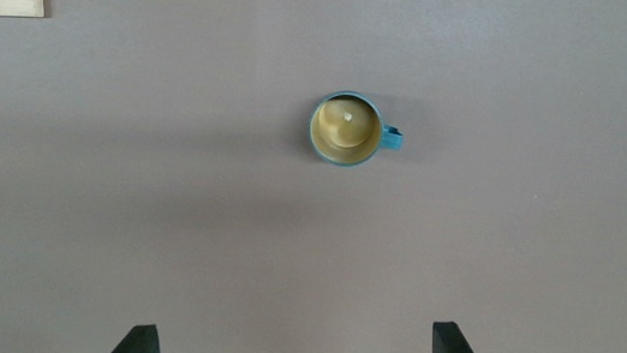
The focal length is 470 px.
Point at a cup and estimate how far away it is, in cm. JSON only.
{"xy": [346, 127], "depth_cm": 60.4}
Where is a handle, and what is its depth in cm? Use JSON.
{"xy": [392, 137], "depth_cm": 58.7}
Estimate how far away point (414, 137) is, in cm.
60.4
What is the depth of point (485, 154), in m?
0.601
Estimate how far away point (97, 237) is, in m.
0.662
